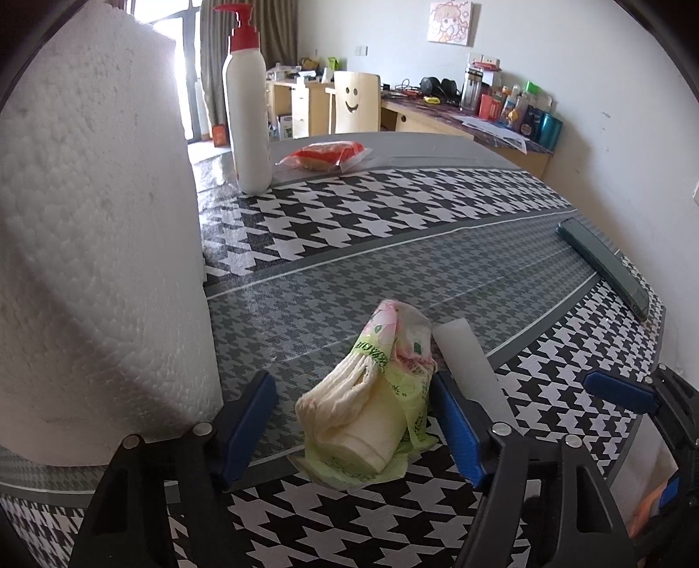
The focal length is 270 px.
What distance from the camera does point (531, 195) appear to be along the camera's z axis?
12.13 inches

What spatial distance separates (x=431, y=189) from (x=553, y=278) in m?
0.156

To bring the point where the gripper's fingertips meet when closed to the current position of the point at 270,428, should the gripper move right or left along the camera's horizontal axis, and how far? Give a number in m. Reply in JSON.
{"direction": "left", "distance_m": 0.036}

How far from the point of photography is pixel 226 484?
0.058m

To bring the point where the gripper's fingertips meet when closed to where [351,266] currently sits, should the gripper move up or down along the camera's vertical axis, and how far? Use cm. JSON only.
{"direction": "up", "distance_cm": 6.0}

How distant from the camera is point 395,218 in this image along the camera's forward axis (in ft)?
0.719

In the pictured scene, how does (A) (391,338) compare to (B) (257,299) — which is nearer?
(A) (391,338)

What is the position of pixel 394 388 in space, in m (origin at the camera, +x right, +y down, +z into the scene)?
(0.015, 0.030, 0.093)

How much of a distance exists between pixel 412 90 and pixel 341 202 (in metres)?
1.311

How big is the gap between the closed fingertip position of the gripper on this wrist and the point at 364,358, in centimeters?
3.9

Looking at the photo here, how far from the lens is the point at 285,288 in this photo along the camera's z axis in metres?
0.162

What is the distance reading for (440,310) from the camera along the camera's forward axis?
159 millimetres

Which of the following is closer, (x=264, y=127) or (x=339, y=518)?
(x=339, y=518)

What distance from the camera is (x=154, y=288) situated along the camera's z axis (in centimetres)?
6.6

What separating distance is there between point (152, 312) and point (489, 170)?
0.446m

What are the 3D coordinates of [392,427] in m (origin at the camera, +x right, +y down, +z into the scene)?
(0.014, 0.042, 0.085)

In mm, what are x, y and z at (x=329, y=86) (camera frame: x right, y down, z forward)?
(-132, -1308, 1218)

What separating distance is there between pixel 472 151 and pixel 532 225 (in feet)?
0.826

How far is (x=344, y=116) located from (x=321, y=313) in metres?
1.167

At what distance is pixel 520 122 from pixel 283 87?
1977mm

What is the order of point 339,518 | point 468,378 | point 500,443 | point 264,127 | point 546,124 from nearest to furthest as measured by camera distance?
point 500,443 → point 339,518 → point 468,378 → point 264,127 → point 546,124

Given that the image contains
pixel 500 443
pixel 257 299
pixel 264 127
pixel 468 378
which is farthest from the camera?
pixel 264 127

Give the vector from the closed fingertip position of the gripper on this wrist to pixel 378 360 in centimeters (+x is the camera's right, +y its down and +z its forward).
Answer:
(1.0, -1.5, -3.5)

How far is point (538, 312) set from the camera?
164 millimetres

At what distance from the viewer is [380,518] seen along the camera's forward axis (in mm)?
86

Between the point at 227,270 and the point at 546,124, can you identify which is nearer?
the point at 227,270

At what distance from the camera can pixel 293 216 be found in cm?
21.2
